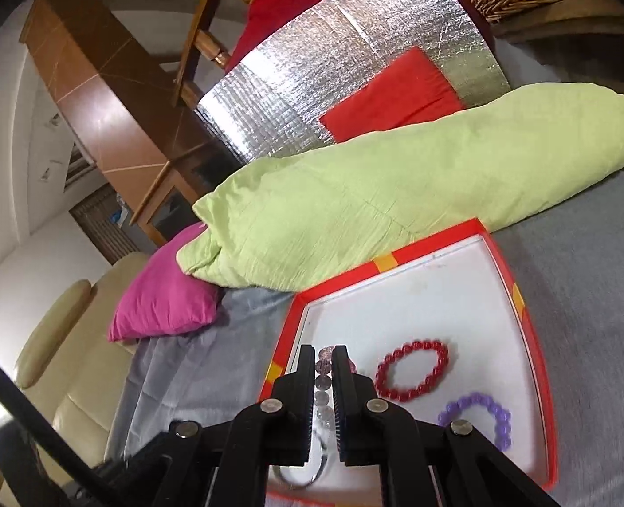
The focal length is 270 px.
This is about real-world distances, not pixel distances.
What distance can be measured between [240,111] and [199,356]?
32.65 inches

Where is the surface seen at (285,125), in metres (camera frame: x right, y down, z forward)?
(-0.094, -0.455, 0.887)

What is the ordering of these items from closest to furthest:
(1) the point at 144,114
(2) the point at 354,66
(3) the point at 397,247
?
(3) the point at 397,247
(2) the point at 354,66
(1) the point at 144,114

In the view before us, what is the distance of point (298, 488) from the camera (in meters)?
0.17

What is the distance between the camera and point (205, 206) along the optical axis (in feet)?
1.72

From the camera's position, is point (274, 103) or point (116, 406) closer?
point (116, 406)

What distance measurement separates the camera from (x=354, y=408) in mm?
71

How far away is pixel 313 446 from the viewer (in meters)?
0.20

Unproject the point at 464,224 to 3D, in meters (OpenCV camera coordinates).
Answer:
(0.166, -0.036, 0.265)

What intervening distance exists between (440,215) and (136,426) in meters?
0.74

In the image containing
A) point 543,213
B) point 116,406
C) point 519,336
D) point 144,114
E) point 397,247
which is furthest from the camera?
point 144,114

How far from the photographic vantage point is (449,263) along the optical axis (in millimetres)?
272

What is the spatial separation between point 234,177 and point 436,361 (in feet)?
1.66

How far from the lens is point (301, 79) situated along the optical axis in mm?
770

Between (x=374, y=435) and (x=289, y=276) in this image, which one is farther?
(x=289, y=276)

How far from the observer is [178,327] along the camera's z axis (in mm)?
569

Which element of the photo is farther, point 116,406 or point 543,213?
point 116,406

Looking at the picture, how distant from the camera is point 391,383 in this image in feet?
0.67

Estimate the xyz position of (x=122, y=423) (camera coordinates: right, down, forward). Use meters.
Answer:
(-0.501, 0.420, 0.473)

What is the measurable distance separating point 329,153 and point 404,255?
19.8cm

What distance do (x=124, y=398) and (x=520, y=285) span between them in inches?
33.17

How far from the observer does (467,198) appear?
27.0 cm

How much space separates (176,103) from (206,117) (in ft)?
0.67
